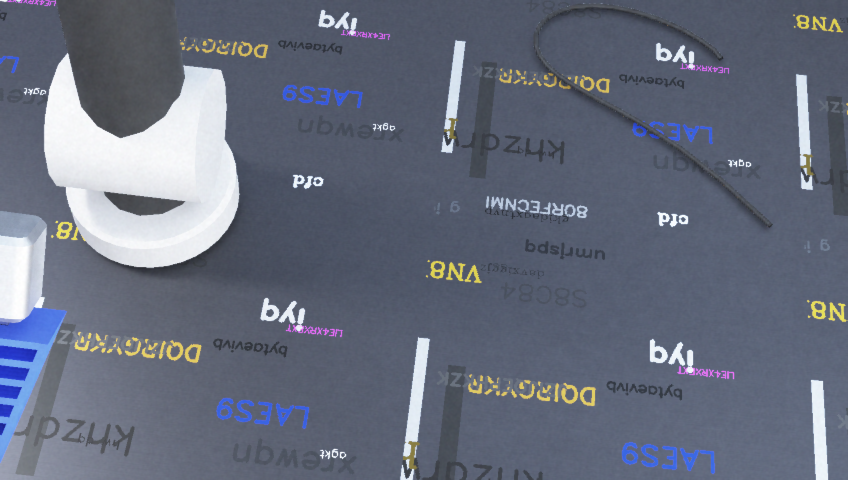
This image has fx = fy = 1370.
Who's closer to the camera, the spot at (421, 404) or the spot at (184, 16)? the spot at (421, 404)
Order the spot at (831, 467) and the spot at (600, 102) by distance to the camera: which is closest? the spot at (831, 467)
How far is the spot at (398, 150) from where the picture was taken in cm? 114.0 centimetres
Please report the distance between the lens and the spot at (562, 46). Report lengths in cm. 120.5 centimetres
I need the actual distance from the spot at (600, 102) to the spot at (831, 467), not the on-screen one. Report lengths in cm. 36.2 centimetres
